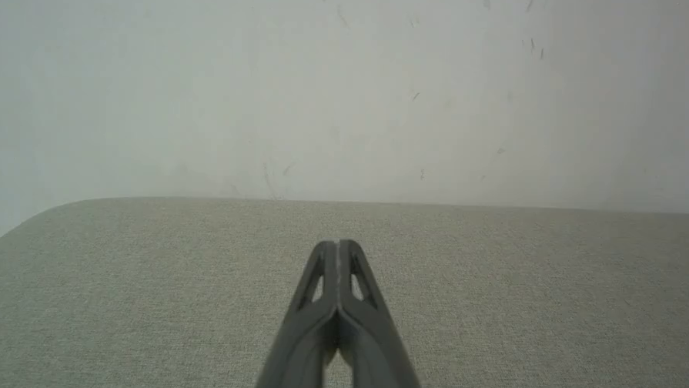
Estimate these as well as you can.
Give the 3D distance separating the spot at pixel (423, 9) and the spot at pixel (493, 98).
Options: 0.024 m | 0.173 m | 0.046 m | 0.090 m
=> 0.173 m
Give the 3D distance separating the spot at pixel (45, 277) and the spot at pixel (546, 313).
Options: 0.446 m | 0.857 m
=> 0.446 m
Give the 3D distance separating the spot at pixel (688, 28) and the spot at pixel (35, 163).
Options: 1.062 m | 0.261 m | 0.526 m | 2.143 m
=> 1.062 m
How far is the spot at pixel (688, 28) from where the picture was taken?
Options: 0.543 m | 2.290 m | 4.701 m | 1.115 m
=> 0.543 m
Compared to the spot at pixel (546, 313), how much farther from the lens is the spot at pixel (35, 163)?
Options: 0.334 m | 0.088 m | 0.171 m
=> 0.334 m
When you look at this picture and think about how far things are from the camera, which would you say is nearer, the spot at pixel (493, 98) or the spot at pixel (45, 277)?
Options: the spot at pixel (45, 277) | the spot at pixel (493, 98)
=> the spot at pixel (45, 277)
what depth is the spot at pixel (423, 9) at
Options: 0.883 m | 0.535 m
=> 0.535 m
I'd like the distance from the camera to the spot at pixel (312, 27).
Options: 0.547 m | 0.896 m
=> 0.547 m
